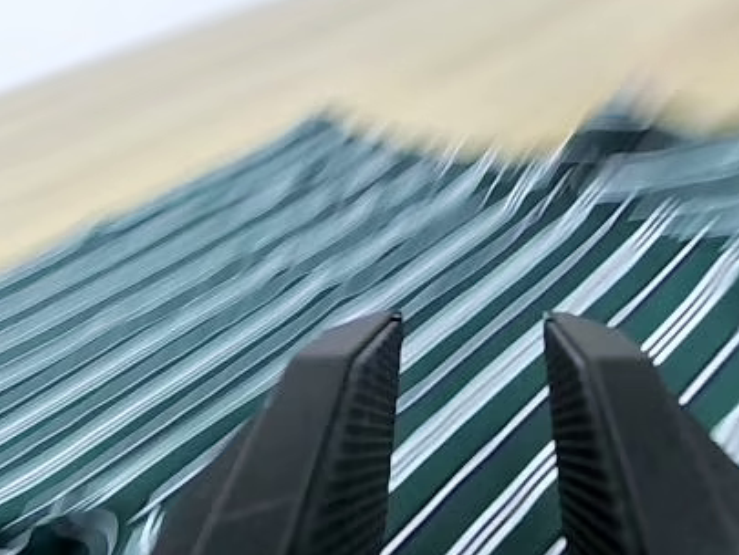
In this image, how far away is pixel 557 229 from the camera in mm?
238

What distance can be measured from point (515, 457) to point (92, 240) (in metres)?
0.274

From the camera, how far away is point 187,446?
20.6cm

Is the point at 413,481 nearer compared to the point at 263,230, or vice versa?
the point at 413,481

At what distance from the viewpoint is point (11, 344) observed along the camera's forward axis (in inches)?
11.01

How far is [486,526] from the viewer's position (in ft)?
0.511

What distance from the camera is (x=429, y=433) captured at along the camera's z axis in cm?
18.3

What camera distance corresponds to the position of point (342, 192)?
310 mm

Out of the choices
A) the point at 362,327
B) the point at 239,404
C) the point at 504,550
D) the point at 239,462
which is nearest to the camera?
the point at 239,462

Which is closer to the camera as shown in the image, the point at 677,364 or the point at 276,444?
the point at 276,444

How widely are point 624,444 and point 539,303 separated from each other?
0.515ft

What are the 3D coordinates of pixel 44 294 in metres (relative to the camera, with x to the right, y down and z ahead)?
(-0.160, 0.009, 0.306)

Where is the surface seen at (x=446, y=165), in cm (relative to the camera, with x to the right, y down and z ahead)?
(4.3, -6.3, 30.7)

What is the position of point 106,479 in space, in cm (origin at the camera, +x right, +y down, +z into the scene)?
(-8.7, 6.8, 20.4)

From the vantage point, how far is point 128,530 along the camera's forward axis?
18.6 centimetres

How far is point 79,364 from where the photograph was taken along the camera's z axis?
25.7 cm

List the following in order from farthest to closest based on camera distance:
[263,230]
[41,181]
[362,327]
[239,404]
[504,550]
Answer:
[41,181]
[263,230]
[239,404]
[504,550]
[362,327]

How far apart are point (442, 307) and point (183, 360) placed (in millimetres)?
108

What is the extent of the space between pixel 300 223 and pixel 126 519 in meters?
0.156

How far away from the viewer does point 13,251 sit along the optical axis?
35.4 cm

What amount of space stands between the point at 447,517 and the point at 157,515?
0.302ft

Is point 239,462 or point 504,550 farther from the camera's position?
point 504,550

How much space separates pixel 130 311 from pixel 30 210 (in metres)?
0.171
